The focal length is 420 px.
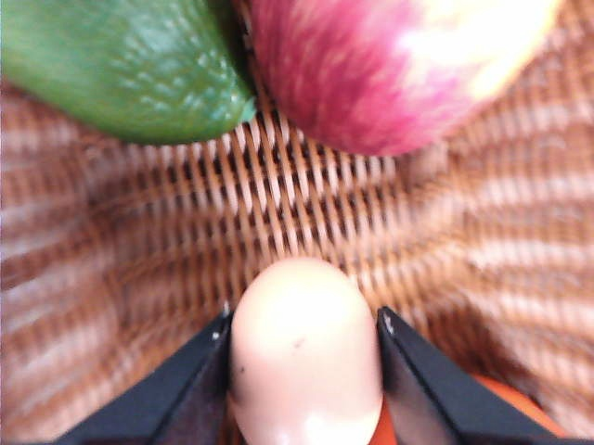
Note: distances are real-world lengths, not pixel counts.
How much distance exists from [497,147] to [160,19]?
10.9 cm

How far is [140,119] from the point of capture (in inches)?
4.27

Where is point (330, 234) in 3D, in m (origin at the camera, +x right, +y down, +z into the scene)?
(0.008, 0.005, 0.157)

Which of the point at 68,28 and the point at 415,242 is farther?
the point at 415,242

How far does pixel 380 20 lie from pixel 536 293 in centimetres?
10.8

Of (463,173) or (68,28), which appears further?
(463,173)

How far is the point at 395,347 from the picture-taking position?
10.0 cm

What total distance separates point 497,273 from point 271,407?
0.097 meters

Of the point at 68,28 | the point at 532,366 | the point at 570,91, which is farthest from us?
the point at 532,366

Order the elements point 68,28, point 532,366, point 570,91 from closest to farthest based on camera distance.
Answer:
point 68,28
point 570,91
point 532,366

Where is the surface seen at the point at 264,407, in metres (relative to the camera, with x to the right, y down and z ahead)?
(-0.011, 0.044, 0.100)

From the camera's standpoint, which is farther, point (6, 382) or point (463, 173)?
point (463, 173)

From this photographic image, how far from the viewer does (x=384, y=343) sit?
107 mm

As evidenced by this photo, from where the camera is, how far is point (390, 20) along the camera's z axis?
0.081 metres

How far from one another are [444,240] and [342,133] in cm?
7.6

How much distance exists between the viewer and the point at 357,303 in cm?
11.0

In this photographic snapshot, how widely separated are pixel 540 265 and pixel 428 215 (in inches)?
1.61

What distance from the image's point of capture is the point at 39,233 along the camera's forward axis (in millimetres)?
126

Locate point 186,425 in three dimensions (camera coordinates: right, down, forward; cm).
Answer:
(-2.3, 3.9, 8.1)

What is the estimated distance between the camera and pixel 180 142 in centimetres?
12.1

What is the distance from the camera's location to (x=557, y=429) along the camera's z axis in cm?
13.3

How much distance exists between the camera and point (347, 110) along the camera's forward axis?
0.097m

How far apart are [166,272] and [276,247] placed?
4.0cm
